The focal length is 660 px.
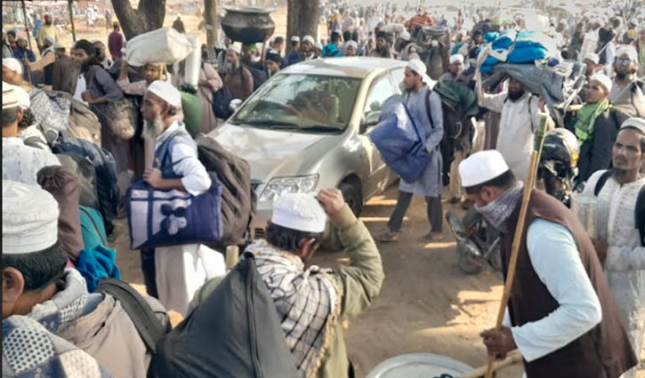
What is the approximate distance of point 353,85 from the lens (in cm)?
745

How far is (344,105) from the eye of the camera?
7238 mm

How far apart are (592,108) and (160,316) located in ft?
17.2

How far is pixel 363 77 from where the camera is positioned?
24.6 feet

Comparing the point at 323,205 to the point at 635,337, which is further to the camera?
the point at 635,337

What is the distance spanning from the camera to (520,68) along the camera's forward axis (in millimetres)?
6301

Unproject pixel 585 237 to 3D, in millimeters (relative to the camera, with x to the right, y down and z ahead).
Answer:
(1152, 214, 2883)

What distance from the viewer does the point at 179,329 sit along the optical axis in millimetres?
2191

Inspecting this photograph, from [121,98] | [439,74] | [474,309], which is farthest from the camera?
[439,74]

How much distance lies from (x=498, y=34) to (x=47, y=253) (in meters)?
6.26

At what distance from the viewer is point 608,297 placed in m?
3.07

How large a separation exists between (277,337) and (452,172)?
244 inches

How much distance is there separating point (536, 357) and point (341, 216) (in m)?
1.07

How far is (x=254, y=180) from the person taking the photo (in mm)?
6262

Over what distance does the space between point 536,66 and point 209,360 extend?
5.12m

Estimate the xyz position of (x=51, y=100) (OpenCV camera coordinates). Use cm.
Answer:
(-224, -73, 544)

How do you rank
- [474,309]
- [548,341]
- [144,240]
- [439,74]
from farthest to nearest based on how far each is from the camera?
[439,74]
[474,309]
[144,240]
[548,341]

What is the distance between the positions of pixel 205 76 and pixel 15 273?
7297 millimetres

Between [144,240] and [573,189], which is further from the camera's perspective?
[573,189]

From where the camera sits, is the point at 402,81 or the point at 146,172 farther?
the point at 402,81

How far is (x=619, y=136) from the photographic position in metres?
3.76

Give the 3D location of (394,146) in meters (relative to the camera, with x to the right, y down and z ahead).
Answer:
(0.74, -0.44, 6.75)

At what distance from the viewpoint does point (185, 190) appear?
4184 mm
